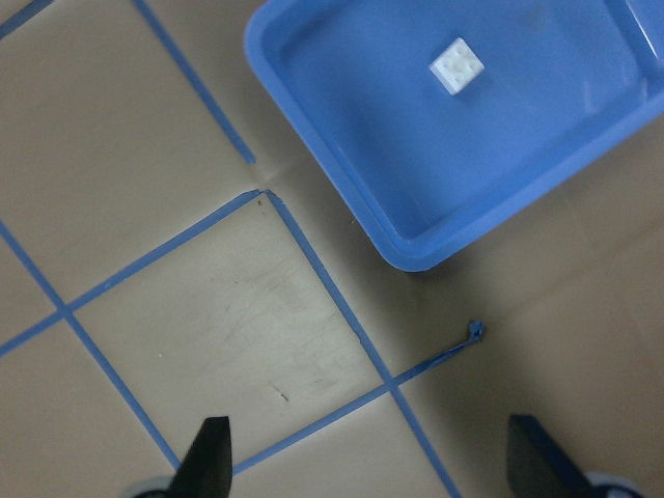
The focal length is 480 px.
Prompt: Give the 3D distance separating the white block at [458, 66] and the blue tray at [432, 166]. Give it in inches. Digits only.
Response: 3.6

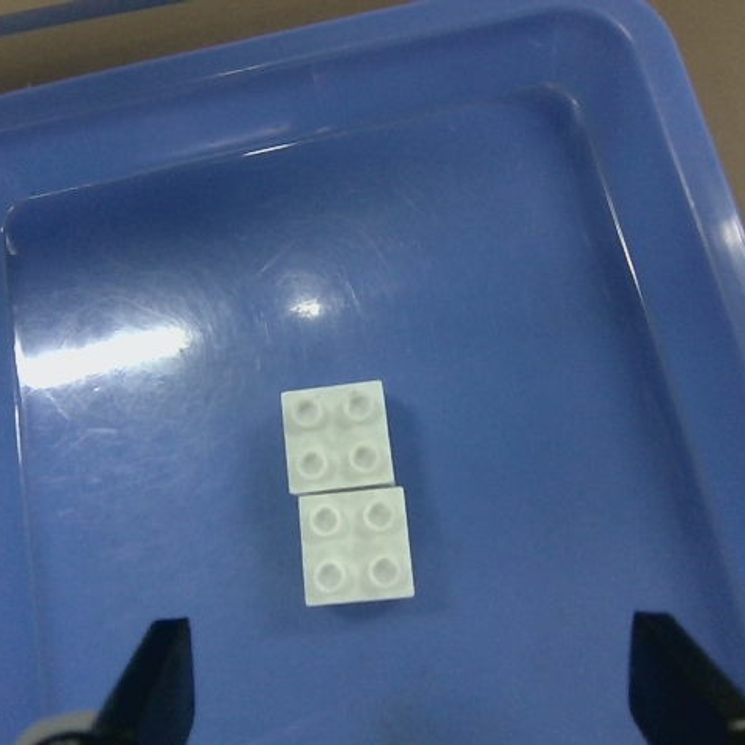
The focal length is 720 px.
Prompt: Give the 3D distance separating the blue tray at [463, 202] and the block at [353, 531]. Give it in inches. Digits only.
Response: 4.9

